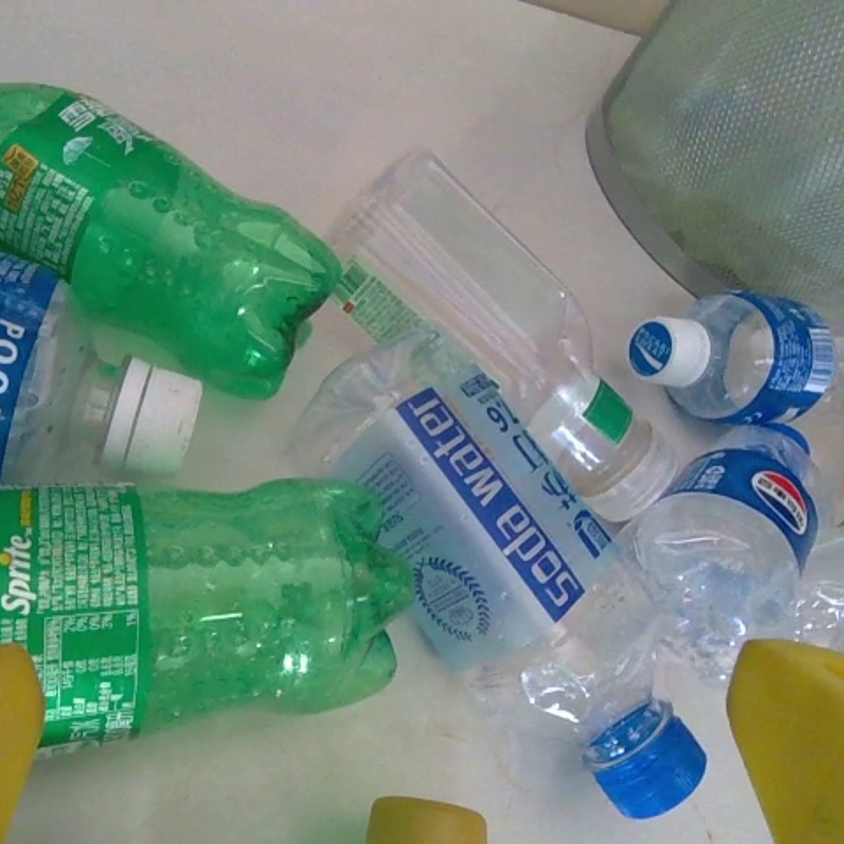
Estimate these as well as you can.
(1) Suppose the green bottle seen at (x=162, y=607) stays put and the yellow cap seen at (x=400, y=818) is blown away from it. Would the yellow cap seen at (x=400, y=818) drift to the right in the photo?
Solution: yes
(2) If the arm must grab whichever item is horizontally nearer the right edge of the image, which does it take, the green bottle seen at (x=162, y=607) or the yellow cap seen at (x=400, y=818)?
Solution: the yellow cap
